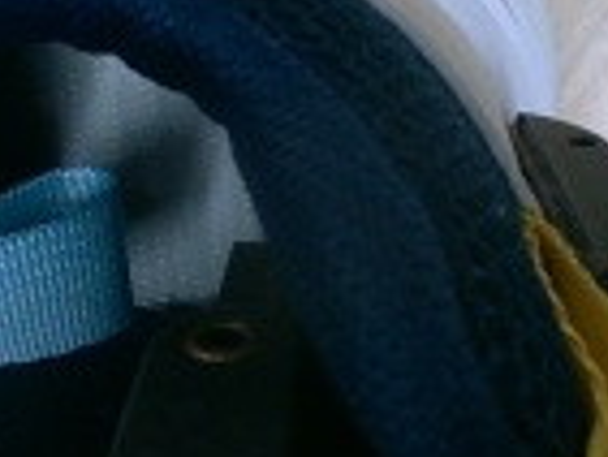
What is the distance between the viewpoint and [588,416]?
0.07 meters

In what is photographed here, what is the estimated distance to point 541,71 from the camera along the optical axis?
14.3 centimetres

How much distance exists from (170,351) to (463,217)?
26mm

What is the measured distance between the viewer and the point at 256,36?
0.07m

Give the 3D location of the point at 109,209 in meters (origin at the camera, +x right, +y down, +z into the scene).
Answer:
(-0.019, -0.002, 0.095)

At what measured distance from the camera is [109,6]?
7.5 centimetres

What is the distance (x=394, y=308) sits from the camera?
7.0cm

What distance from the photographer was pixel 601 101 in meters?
0.15

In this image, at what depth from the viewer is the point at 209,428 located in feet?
0.22

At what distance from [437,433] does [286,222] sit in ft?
0.07

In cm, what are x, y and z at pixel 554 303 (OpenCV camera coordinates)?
(2.0, 0.6, 7.6)

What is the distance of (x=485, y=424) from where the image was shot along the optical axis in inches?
2.67

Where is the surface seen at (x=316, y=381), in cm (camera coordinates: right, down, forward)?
(0.1, 1.2, 7.6)

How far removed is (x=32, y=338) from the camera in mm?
96

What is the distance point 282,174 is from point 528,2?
0.08m
